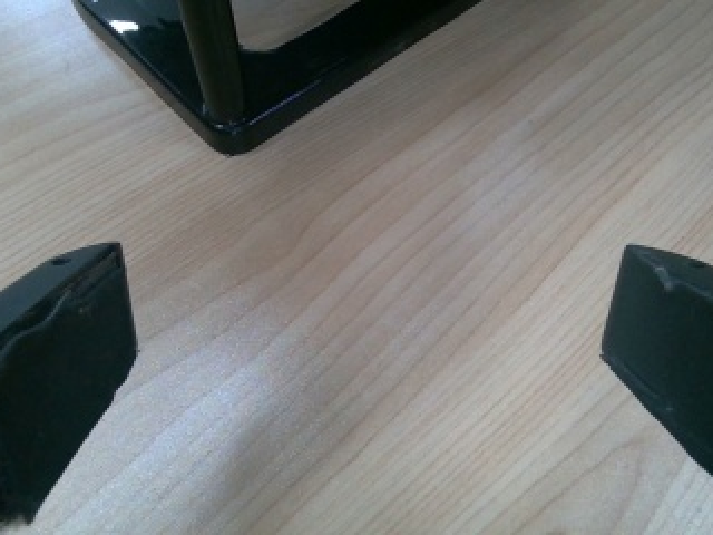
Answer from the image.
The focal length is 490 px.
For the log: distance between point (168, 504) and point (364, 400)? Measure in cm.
Close to 6.5 centimeters.

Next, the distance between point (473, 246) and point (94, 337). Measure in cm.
Looks like 13.6 centimeters.

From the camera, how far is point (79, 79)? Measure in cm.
I'd estimate 20.8 centimeters.

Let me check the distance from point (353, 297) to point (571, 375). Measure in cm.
roughly 7.7 centimeters

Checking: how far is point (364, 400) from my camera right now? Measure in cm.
Estimated at 15.4 centimeters.

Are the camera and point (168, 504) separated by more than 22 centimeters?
no

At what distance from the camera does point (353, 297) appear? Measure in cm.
The camera is 16.9 centimeters from point (353, 297).

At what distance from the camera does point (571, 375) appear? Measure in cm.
16.2 centimeters, roughly.

